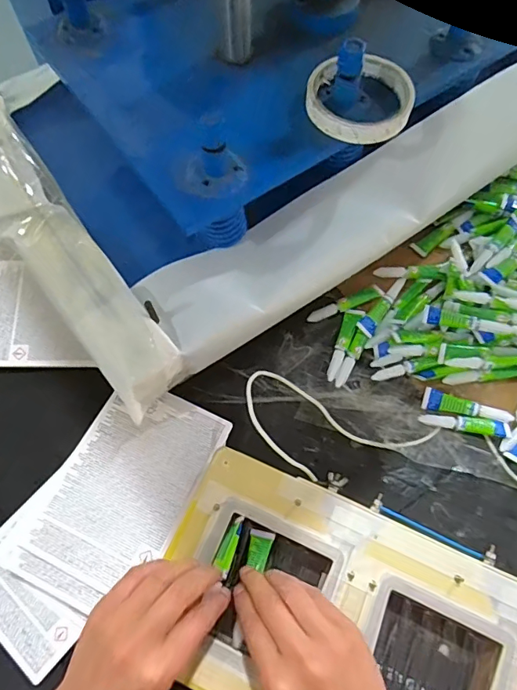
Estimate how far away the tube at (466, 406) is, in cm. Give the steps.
Opposite edges: (422, 398), (513, 421)
Real span ≈ 8.8 cm
Span in pixels = √((513 - 422)² + (421 - 398)²) = 94 px
Focal length ≈ 490 px
Depth = focal length · real span / span in pixels = 490 · 8.8 / 94 = 45.9 cm
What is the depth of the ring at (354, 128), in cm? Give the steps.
Opposite edges: (305, 98), (415, 98)
Real span ≈ 9.5 cm
Span in pixels = 415 - 305 = 110 px
Depth = focal length · real span / span in pixels = 490 · 9.5 / 110 = 42.3 cm
